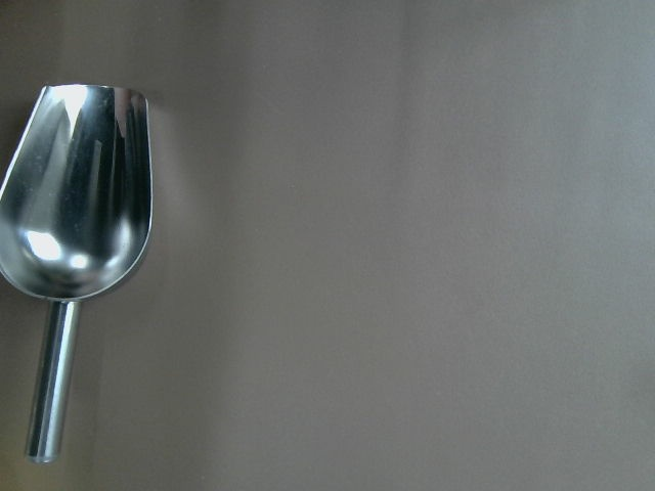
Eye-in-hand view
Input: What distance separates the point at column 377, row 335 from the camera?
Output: 33.8 centimeters
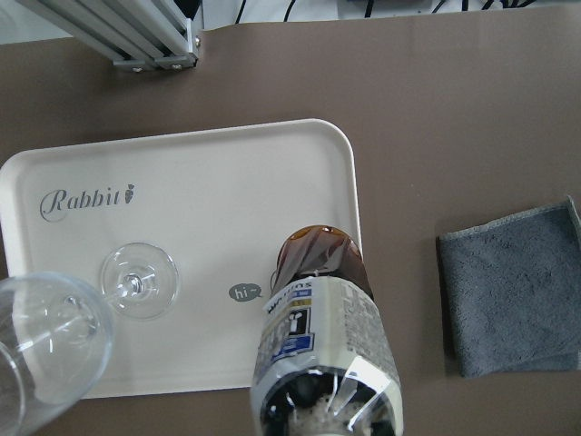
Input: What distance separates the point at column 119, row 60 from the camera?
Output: 33.3 centimeters
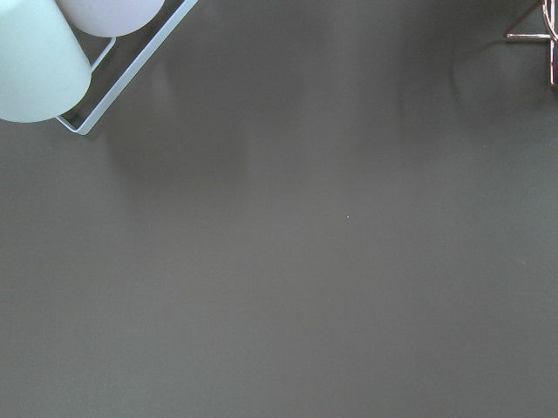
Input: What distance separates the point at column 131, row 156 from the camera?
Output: 35.5 centimeters
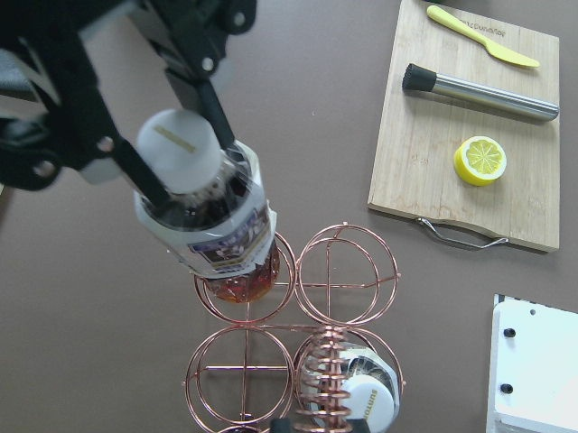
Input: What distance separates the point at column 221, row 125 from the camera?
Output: 20.8 centimeters
